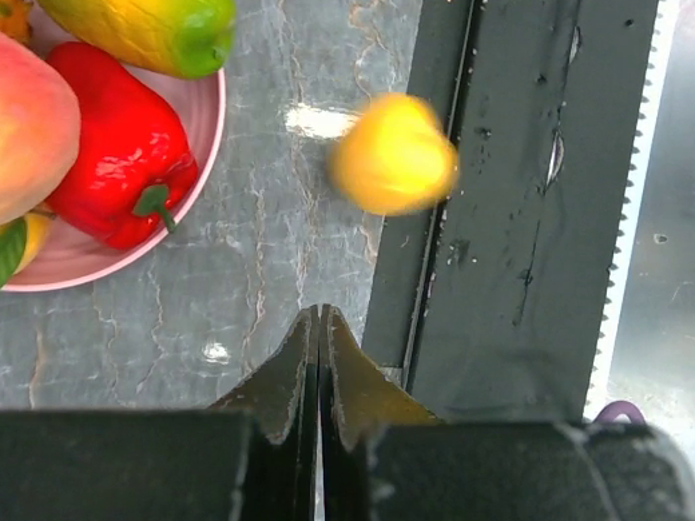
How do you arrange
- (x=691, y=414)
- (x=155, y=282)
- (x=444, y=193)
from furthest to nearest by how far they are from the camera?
(x=691, y=414) > (x=444, y=193) > (x=155, y=282)

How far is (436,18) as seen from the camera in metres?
0.32

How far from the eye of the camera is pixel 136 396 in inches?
11.60

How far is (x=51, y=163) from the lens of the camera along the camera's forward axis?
0.18 m

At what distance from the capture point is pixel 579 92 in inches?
12.95

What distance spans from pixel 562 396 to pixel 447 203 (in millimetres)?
142

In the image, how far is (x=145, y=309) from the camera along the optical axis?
293mm

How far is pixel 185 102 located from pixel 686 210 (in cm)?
31.9

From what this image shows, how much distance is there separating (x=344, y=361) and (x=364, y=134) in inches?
7.20

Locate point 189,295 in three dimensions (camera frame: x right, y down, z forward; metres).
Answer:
(-0.091, 0.020, 0.297)

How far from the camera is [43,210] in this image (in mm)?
230

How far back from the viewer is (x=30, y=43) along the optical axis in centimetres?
24.9

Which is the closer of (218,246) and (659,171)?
(218,246)

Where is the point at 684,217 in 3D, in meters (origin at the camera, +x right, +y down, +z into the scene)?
(0.219, -0.028, 0.346)

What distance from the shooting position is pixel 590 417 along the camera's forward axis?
0.34 meters

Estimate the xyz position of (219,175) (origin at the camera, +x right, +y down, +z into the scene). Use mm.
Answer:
(-74, -49, 298)

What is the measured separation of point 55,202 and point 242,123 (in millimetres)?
116

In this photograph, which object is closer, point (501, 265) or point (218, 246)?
point (218, 246)

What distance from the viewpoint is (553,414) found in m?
0.33

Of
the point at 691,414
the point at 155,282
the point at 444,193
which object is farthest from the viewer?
the point at 691,414

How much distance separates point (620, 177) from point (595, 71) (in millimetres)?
68

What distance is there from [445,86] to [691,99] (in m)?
0.16

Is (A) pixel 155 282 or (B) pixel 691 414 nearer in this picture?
(A) pixel 155 282
